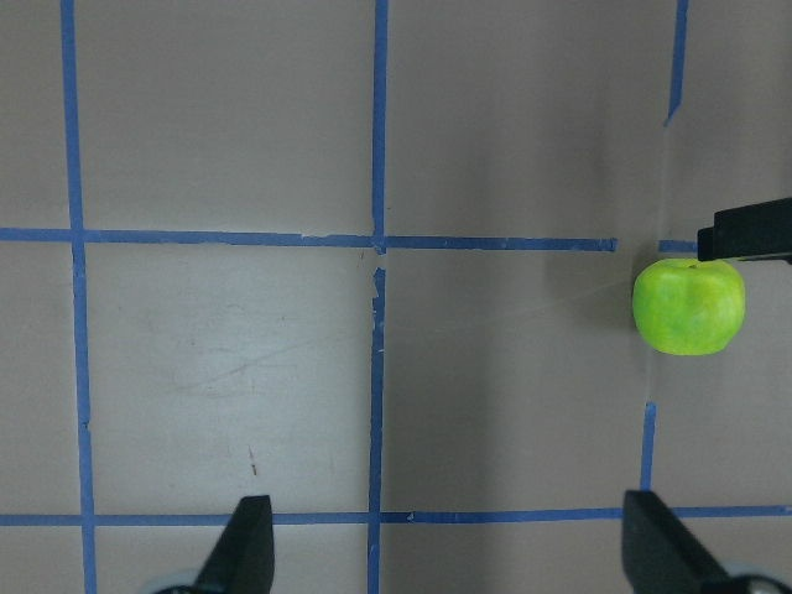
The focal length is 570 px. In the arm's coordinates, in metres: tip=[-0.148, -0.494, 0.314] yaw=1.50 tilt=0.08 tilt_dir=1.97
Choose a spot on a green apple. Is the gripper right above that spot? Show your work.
Green apple: at (689, 307)
Going straight down, the gripper lands at: (389, 339)
Error right in the image ≈ 0.215 m
Error up in the image ≈ 0.027 m
Image right, in the arm's axes = (cos(yaw), sin(yaw)) = (cos(1.50), sin(1.50)) = (0.071, 0.997)
Image up, in the arm's axes = (-sin(yaw), cos(yaw)) = (-0.997, 0.071)
Move = error right · image right + error up · image up = 0.215 · (0.071, 0.997) + 0.027 · (-0.997, 0.071) = (-0.012, 0.216) m
New position = tip + move = (-0.148, -0.494) + (-0.012, 0.216) = (-0.160, -0.278) m
Length of the move = √((-0.012)² + 0.216²) = 0.216 m
Lined up (within 0.02 m)? 0.216 ≥ 0.02, so no
